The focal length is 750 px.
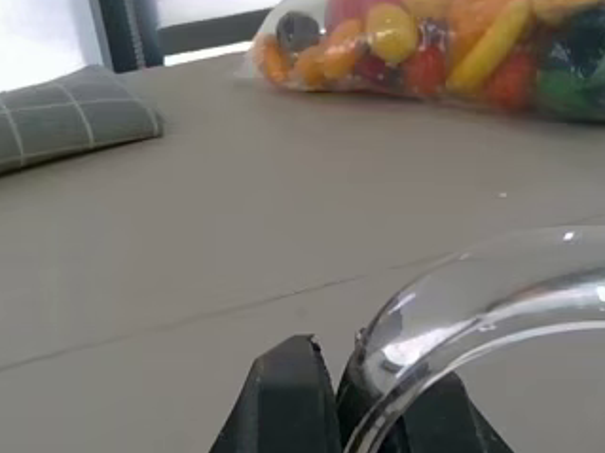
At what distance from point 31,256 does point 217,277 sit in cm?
9.6

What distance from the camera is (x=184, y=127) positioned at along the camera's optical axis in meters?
0.467

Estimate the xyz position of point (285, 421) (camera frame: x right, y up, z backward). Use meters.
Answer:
(-0.002, -0.019, -0.071)

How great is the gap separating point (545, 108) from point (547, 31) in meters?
0.038

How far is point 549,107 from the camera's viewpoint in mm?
394

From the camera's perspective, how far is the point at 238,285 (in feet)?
0.932

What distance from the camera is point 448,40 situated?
0.425 metres

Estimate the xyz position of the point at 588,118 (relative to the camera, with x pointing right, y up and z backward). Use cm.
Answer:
(14.2, 5.3, -38.7)

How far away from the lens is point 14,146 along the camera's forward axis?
415 millimetres

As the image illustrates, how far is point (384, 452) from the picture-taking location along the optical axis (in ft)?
0.238

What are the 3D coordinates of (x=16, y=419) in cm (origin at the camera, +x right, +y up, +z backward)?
(-8.8, -6.0, -22.2)

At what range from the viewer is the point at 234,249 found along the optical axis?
12.25 inches

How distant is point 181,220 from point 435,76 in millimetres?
175

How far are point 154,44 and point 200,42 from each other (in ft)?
0.167

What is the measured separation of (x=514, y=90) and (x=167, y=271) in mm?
211

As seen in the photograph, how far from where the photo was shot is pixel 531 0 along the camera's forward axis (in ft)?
1.327

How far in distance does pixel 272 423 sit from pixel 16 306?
244 mm

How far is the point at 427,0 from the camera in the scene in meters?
0.442
